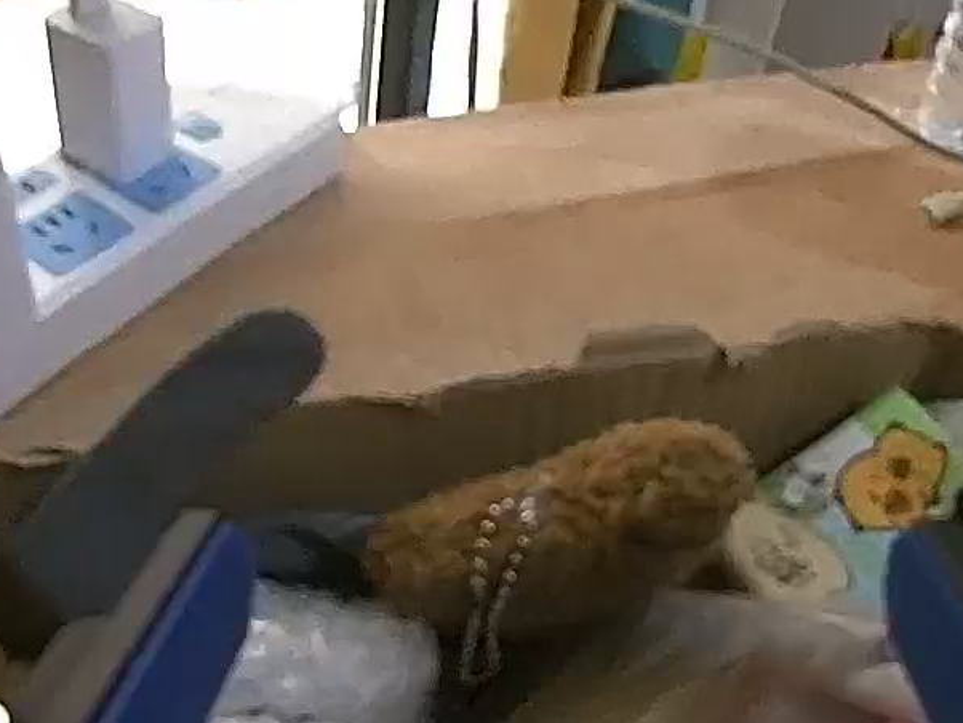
From the camera's viewpoint, on which side of the white power strip is the yellow cartoon not located: right or left?
[1] right
[2] left
[2] left

Which of the brown plush or the yellow cartoon would a right-to-left scan of the image pass over first?
[1] the brown plush
[2] the yellow cartoon
[2] the yellow cartoon

Is it false or true that the brown plush lies on the side of the white power strip opposite the right?
[1] true
[2] false
[2] false

If you read the image row by row starting at the bottom edge, which of the white power strip or the brown plush comes up first?
[1] the white power strip
[2] the brown plush
[2] the brown plush

Pulled directly away from the camera, would the white power strip lead the way ahead of the brown plush?
[1] no
[2] yes
[2] yes

